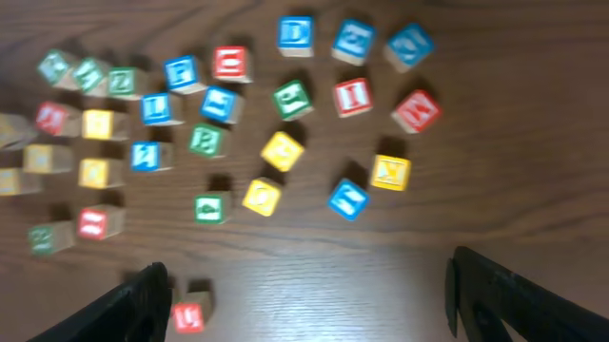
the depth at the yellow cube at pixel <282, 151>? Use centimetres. 30.6
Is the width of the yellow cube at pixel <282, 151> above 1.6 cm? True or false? true
